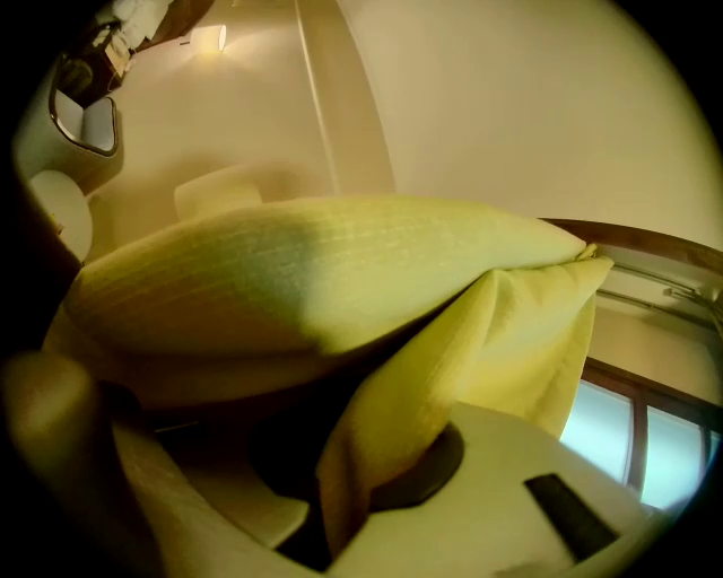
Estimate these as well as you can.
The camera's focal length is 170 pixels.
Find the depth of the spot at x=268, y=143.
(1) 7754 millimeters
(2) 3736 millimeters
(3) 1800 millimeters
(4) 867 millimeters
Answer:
(4)
